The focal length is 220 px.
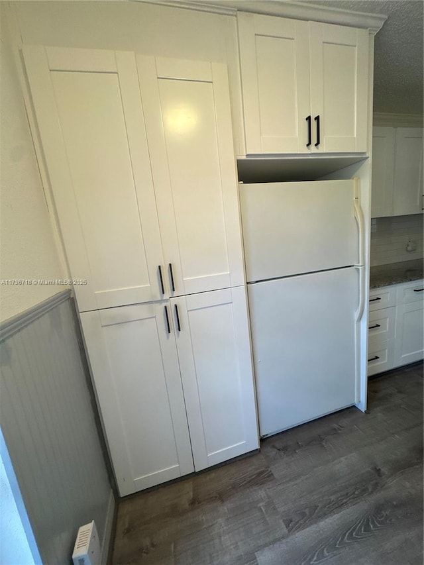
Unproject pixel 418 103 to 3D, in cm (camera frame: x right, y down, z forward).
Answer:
(188, -163, 203)

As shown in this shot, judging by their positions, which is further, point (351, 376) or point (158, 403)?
point (351, 376)

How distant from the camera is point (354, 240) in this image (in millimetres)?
1468

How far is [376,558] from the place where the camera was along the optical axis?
944 mm

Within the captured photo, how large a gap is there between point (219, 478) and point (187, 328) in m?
0.96

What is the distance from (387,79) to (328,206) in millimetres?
1256

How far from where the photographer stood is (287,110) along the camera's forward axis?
1178mm

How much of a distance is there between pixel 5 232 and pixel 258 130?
3.87 feet

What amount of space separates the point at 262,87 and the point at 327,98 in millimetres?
391

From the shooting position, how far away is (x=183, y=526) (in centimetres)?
112

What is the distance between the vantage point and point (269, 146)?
118 centimetres

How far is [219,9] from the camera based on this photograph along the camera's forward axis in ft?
3.36

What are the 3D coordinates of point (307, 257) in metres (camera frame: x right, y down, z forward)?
(0.60, -0.15, 1.39)

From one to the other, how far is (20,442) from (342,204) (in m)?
1.82

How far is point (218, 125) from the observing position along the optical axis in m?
1.07

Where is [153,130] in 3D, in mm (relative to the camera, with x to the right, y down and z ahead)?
(-263, -684, 997)

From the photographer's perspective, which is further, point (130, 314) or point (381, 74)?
point (381, 74)

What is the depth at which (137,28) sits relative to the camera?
3.18 ft

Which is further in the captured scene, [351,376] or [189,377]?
[351,376]

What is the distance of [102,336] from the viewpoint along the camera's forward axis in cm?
108

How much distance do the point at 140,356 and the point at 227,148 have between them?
1.13 metres

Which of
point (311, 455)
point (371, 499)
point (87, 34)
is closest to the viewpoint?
point (87, 34)

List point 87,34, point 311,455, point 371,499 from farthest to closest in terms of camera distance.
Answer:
point 311,455
point 371,499
point 87,34
